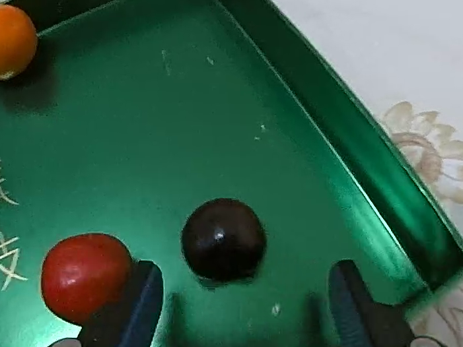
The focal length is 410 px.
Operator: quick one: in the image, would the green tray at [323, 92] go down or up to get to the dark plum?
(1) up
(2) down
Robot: 2
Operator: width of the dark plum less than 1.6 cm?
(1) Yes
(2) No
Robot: 2
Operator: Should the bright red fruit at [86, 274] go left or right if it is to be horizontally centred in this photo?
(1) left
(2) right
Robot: 2
